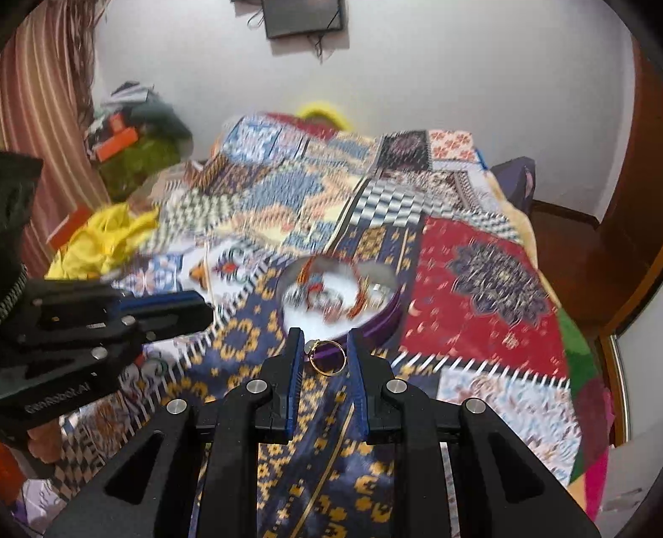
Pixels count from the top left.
Tell me the distance between the camera and point (199, 314).
[A] 126 mm [B] 227 mm
A
i need the depth for the tin located at (393, 319)
[A] 186 mm [B] 363 mm
A
How much farther from the viewer is point (395, 105) than point (247, 140)?
[A] 972 mm [B] 181 mm [C] 317 mm [D] 555 mm
D
i need the depth for point (152, 332)
[A] 100 mm [B] 174 mm [C] 303 mm [D] 58 mm
A
Is the gap between the camera and point (172, 100) smaller than 2100 mm?
[A] No [B] Yes
B
Does the camera see point (174, 195) from a shorter distance than point (361, 284)?
[A] Yes [B] No
B
From point (174, 195), how far is the tin located at (393, 319)?
[A] 760 mm [B] 446 mm
A
